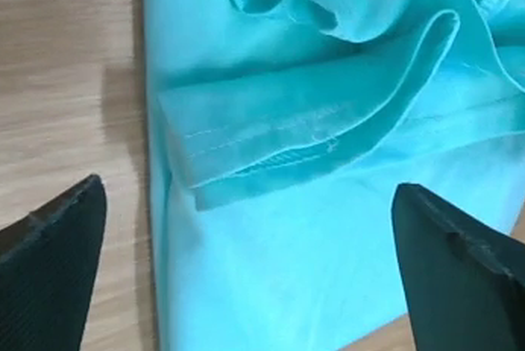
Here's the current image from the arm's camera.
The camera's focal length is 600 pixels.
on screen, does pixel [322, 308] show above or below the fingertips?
Below.
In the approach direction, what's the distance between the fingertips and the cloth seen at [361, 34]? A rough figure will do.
About 0.08 meters.
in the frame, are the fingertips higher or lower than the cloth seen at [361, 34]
Lower.
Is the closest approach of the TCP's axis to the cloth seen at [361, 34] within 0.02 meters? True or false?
False.
